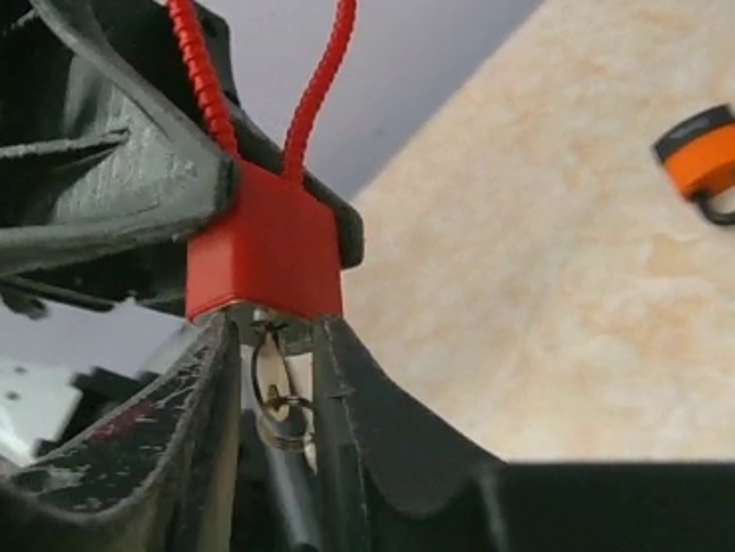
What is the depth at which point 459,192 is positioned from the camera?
1.996 ft

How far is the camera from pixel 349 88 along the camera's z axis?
2.455 ft

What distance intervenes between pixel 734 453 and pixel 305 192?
263 mm

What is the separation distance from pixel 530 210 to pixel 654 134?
0.296 ft

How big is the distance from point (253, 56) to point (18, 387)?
14.99 inches

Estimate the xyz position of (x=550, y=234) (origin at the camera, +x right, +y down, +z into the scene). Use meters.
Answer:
(0.116, -0.027, 0.507)

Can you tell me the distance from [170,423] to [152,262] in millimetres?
130

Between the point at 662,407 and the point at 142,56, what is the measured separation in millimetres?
286

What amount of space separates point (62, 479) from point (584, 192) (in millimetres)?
471

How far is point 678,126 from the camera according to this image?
44.3 cm

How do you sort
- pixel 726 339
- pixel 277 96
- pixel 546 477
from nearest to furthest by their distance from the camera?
pixel 546 477, pixel 726 339, pixel 277 96

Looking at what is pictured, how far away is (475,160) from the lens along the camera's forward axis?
619mm

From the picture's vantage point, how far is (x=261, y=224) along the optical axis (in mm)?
151

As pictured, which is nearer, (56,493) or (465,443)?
(56,493)

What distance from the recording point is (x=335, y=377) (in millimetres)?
111

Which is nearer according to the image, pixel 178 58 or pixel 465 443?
pixel 465 443

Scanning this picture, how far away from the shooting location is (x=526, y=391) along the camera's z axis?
0.45 meters

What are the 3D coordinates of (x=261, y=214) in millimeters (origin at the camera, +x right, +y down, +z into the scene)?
(-21, -12, 152)

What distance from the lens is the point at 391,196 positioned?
677 mm

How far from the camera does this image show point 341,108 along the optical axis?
29.76 inches

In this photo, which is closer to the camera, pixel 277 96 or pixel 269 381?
pixel 269 381

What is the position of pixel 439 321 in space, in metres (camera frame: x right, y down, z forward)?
(0.047, 0.030, 0.533)

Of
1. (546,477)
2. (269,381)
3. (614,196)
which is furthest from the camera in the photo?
(614,196)
